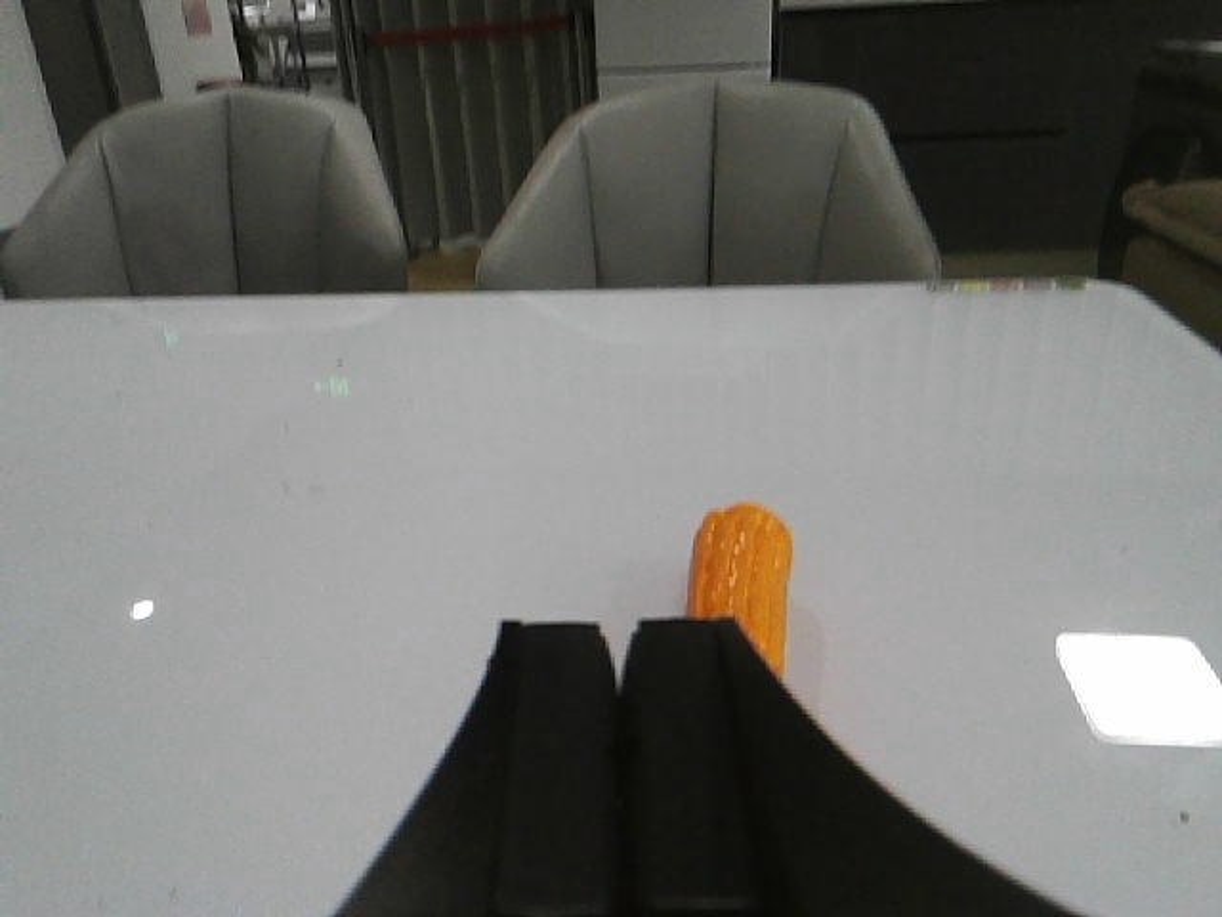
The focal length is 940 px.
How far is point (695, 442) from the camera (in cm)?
60.2
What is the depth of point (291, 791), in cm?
35.1
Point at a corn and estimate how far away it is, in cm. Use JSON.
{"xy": [745, 543], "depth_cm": 41.2}
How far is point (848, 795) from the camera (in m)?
0.080
